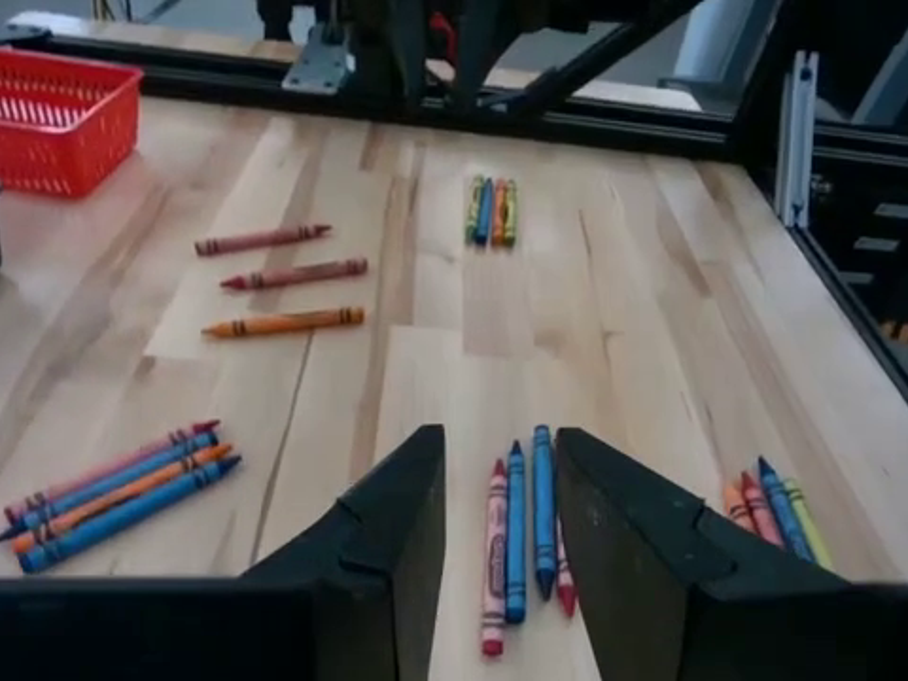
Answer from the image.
Cropping slivers off the image's lower edge, which object is lost sooner, the orange crayon at (326,318) or the pink crayon at (494,511)?

The pink crayon.

If this photo were cropped to just its right half, would most of the blue crayon at (112,521) survive the crop?

No.

Would moving the pink crayon at (494,511) rightward in the camera view bring it horizontally closer to the orange crayon at (326,318)?

No.

Which way could the pink crayon at (494,511) slide in the image and risk hitting the orange crayon at (326,318), right or left?

Left.

